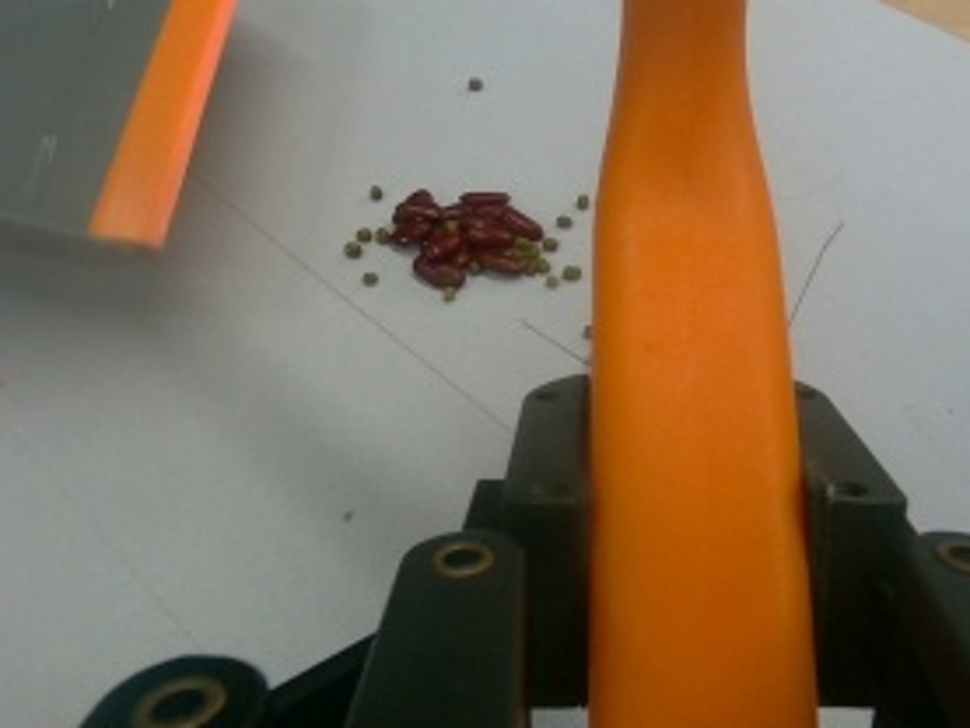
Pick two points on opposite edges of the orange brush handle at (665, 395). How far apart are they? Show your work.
True size ≈ 2.3 cm
Edges: (593, 395), (793, 395)
Apparent size = 793 − 593 = 200 px
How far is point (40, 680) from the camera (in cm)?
17.0
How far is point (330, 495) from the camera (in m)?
0.201
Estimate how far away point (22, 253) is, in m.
0.239
